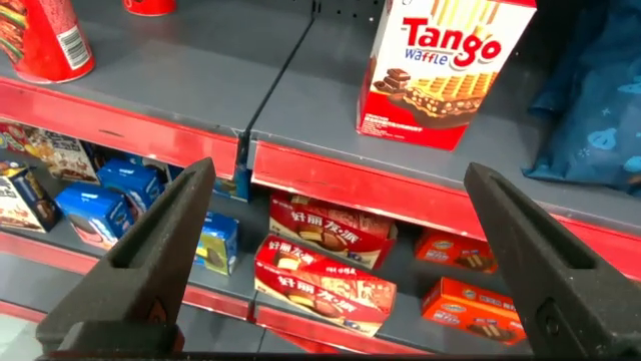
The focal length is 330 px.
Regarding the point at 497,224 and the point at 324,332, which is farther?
the point at 324,332

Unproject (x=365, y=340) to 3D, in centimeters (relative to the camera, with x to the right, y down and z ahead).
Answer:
(8.5, 29.4, 60.0)

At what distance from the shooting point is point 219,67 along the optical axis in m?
0.38

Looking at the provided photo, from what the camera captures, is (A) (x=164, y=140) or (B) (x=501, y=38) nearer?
(B) (x=501, y=38)

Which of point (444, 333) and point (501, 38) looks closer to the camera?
point (501, 38)

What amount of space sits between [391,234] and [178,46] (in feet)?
1.53

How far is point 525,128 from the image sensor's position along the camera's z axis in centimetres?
37.9

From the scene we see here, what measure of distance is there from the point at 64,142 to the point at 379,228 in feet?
2.13

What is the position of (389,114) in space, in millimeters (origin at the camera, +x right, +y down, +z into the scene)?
(67, -62, 312)

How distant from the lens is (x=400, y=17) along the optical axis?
0.25 meters

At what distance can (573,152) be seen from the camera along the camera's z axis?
0.970 feet

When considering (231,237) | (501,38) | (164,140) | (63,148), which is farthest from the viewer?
(63,148)

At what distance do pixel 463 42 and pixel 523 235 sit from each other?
0.21 meters

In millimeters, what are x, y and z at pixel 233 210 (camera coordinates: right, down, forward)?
(-188, 67, 730)

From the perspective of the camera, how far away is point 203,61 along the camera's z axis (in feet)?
1.27

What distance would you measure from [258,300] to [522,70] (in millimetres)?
583

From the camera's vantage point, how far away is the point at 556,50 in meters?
0.48

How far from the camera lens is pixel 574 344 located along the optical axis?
71 millimetres

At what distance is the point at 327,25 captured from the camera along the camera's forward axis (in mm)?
498

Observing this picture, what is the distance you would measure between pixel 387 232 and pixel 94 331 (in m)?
0.58

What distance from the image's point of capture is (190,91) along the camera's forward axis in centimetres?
34.6

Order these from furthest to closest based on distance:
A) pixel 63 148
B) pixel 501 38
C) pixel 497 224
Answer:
pixel 63 148 → pixel 501 38 → pixel 497 224

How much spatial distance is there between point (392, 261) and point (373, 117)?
46.6 centimetres
